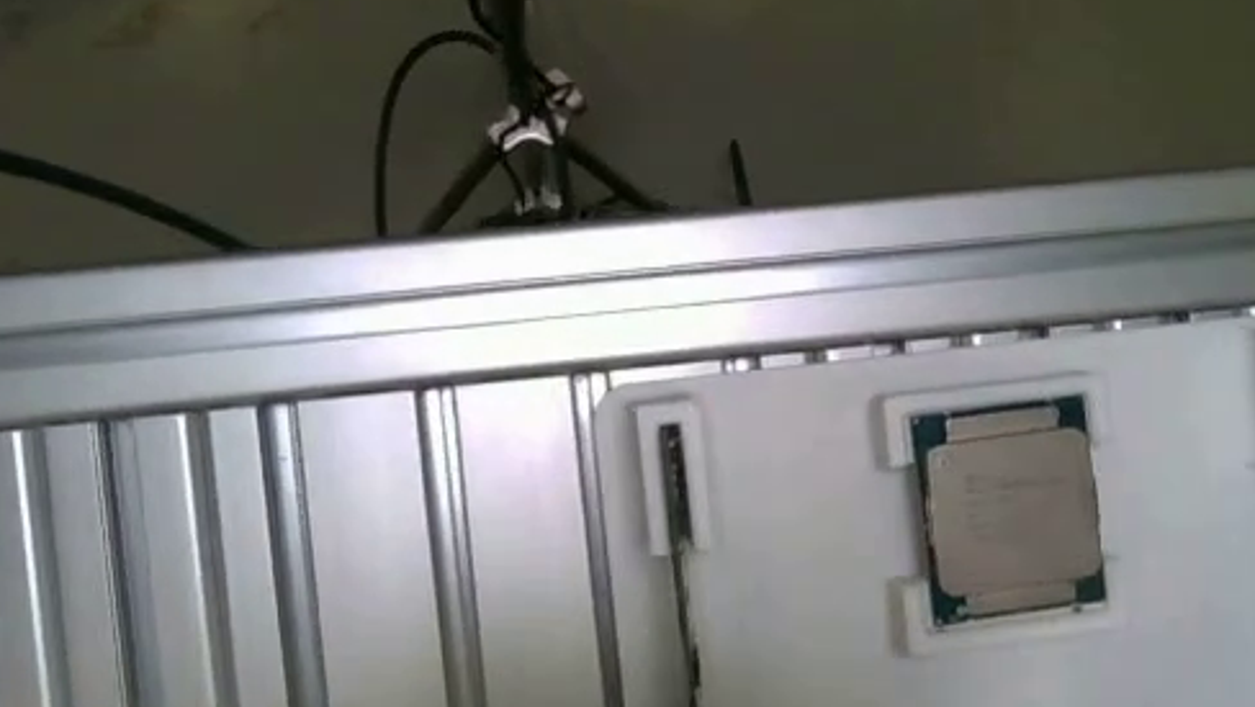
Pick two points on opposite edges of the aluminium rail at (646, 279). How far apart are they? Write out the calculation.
Real size: about 3.5 cm
Endpoints: (641, 223), (654, 359)
Size in pixels = sqrt((654 - 641)^2 + (359 - 223)^2) = 137 px
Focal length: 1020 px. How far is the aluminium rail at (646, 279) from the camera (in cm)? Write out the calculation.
Depth = focal length * real size / size in pixels = 1020 * 3.5 / 137 = 26.1 cm
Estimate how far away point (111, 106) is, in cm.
107.6
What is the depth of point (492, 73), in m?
1.103
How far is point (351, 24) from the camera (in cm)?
109.7
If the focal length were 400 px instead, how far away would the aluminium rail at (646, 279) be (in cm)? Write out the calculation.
Depth = focal length * real size / size in pixels = 400 * 3.5 / 137 = 10.2 cm
